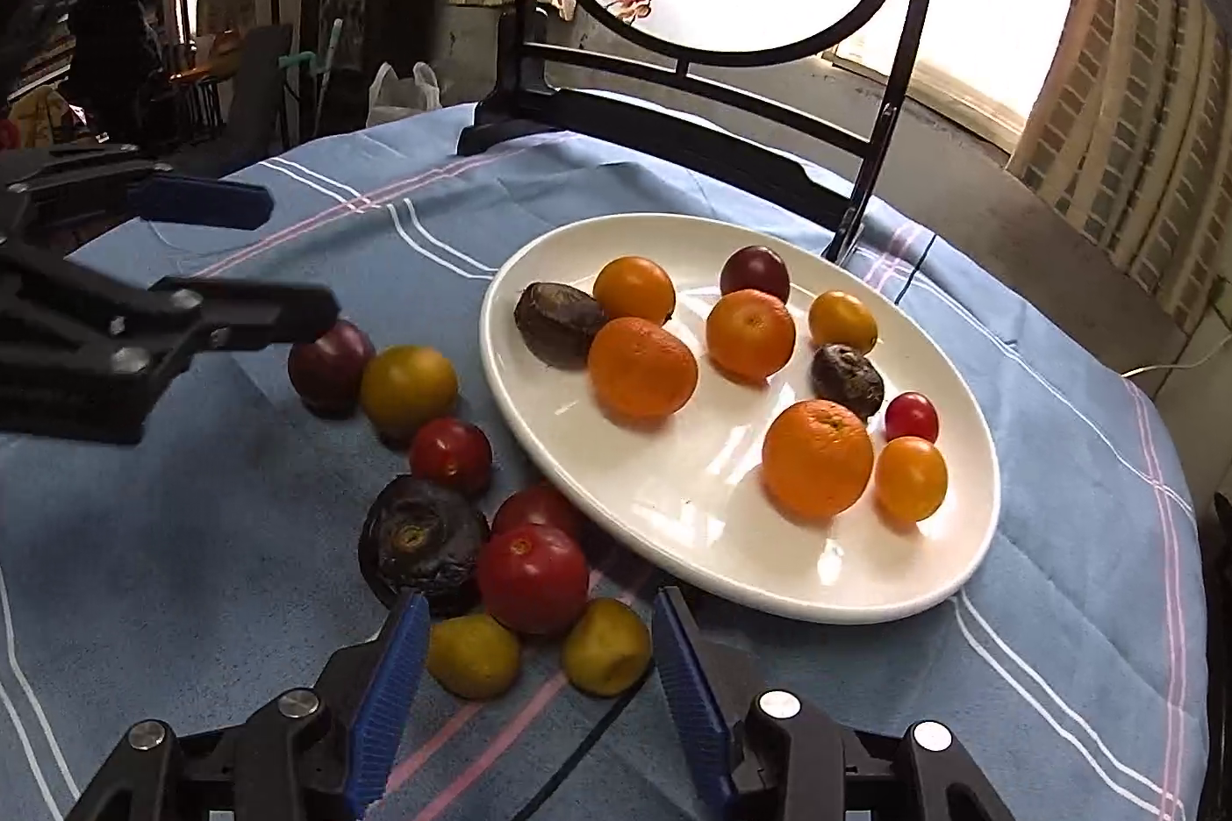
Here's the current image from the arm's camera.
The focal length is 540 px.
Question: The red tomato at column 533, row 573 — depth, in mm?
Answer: ~142 millimeters

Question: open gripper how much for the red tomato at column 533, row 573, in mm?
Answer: ~31 millimeters

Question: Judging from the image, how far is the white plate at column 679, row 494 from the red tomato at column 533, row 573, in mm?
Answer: ~81 millimeters

